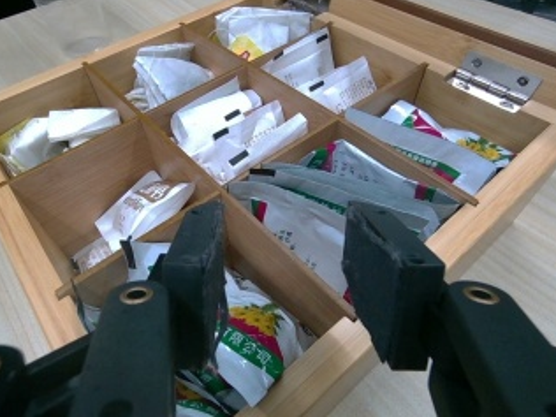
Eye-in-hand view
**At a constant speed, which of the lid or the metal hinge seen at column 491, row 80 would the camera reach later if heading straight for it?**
the lid

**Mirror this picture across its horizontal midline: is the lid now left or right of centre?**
right

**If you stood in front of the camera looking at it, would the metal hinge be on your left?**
yes

